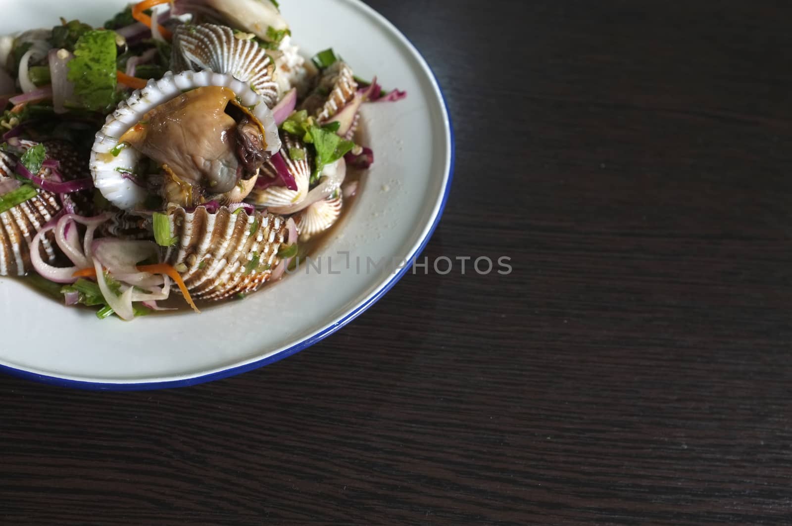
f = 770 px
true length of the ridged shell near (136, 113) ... 4.7 cm.
